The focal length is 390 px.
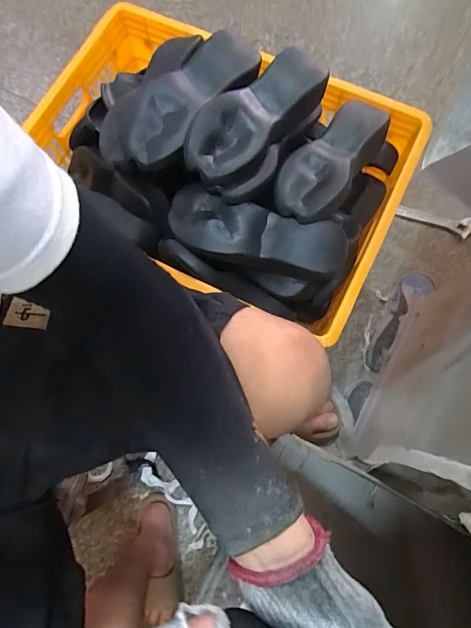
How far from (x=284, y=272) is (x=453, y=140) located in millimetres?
402

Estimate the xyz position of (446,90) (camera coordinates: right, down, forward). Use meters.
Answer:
(0.626, -0.663, 1.148)

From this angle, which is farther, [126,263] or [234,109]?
[234,109]

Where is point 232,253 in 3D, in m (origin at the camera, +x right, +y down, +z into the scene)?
(-0.005, -0.093, 0.598)

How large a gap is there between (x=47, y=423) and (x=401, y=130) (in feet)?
2.50

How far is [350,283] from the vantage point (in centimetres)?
62.8

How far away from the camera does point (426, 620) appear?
457mm

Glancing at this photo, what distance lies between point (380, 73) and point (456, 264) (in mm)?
661

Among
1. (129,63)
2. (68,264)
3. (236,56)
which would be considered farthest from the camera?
(129,63)

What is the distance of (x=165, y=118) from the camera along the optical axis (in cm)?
59.0

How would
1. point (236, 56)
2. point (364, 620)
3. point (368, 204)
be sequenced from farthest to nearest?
point (368, 204), point (236, 56), point (364, 620)

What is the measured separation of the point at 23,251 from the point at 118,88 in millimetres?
633

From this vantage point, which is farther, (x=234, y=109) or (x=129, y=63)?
(x=129, y=63)

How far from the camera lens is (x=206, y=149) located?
1.846 ft

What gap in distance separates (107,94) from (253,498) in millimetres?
728

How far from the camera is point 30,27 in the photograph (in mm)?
1304

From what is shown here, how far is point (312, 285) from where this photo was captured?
680 millimetres

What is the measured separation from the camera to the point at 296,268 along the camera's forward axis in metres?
0.60

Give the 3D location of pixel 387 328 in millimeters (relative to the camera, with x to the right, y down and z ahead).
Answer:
(394, 37, 1004)

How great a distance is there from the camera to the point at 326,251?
0.58 m

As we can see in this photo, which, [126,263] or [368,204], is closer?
[126,263]

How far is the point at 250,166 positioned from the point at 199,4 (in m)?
1.08

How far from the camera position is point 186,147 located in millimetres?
564
